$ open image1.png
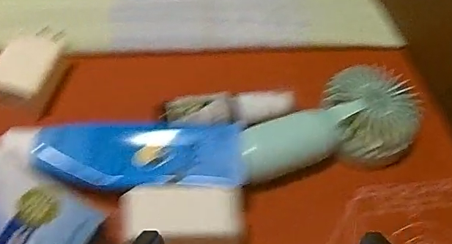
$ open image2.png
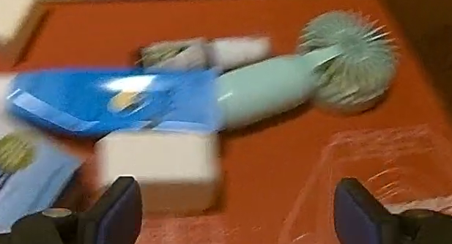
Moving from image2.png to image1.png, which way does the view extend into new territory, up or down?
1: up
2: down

1: up

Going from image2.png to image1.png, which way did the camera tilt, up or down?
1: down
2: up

2: up

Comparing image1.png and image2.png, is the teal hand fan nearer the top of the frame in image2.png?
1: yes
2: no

1: yes

